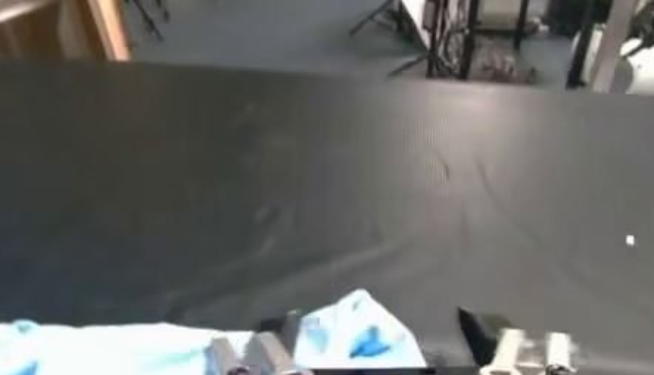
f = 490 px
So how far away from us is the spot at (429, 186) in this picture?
0.357 meters

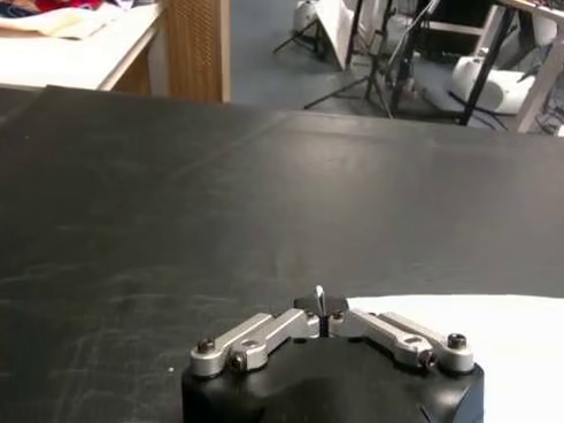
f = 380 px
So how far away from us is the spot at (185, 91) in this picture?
0.917 meters

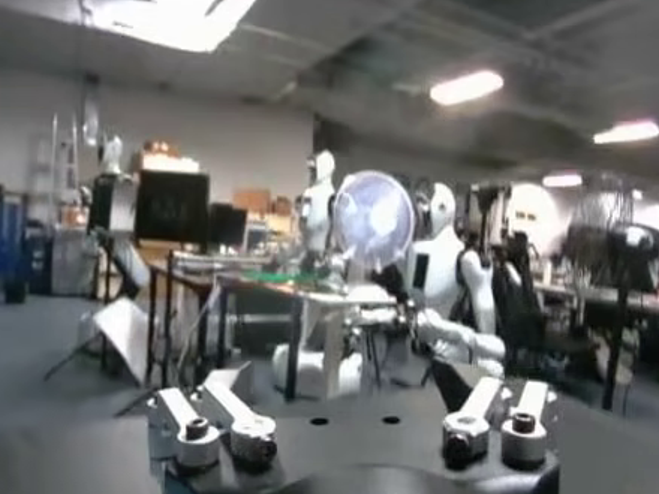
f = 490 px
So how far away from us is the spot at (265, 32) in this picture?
5.906 meters

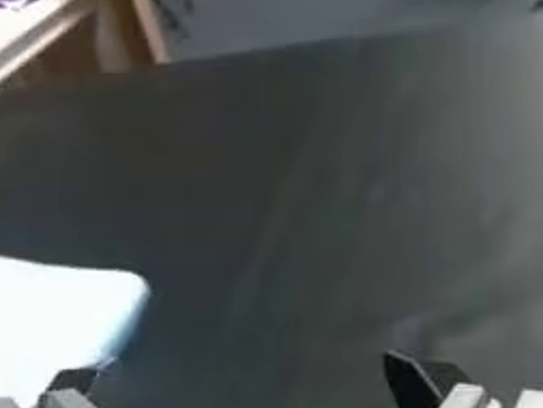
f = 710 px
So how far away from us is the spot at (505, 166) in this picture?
0.380 meters

